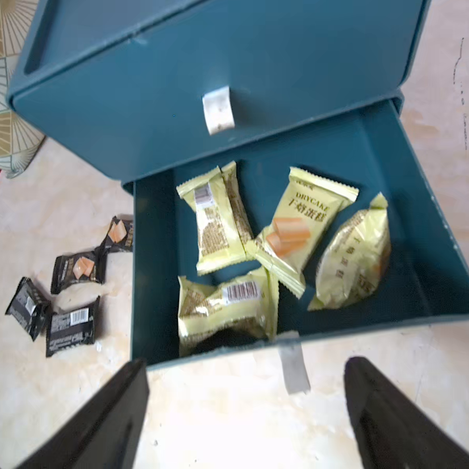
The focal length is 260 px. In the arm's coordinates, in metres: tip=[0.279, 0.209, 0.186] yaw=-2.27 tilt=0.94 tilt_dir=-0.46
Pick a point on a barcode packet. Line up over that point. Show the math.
Barcode packet: pixel (238, 305)
Where the gripper would land: (301, 370)
Offset right in the image ≈ -0.027 m
Offset up in the image ≈ 0.039 m
Image right, in the arm's axes = (cos(yaw), sin(yaw)) = (cos(-2.27), sin(-2.27)) = (-0.644, -0.765)
Image up, in the arm's axes = (-sin(yaw), cos(yaw)) = (0.765, -0.644)
Move = offset right × image right + offset up × image up = -0.027 × (-0.644, -0.765) + 0.039 × (0.765, -0.644) = (0.047, -0.004) m
Goal = tip + move = (0.279, 0.209) + (0.047, -0.004) = (0.326, 0.205) m
Length of the move = √(0.047² + (-0.004)²) = 0.047 m
Already lined up (within 0.02 m)? 0.047 ≥ 0.02, so no
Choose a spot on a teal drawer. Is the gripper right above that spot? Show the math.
Teal drawer: pixel (356, 149)
Where the gripper would land: (301, 370)
Offset right in the image ≈ 0.067 m
Offset up in the image ≈ 0.153 m
Image right, in the arm's axes = (cos(yaw), sin(yaw)) = (cos(-2.27), sin(-2.27)) = (-0.644, -0.765)
Image up, in the arm's axes = (-sin(yaw), cos(yaw)) = (0.765, -0.644)
Move = offset right × image right + offset up × image up = 0.067 × (-0.644, -0.765) + 0.153 × (0.765, -0.644) = (0.074, -0.150) m
Goal = tip + move = (0.279, 0.209) + (0.074, -0.150) = (0.353, 0.059) m
Length of the move = √(0.074² + (-0.150)²) = 0.167 m
Lined up (within 0.02 m)? 0.167 ≥ 0.02, so no
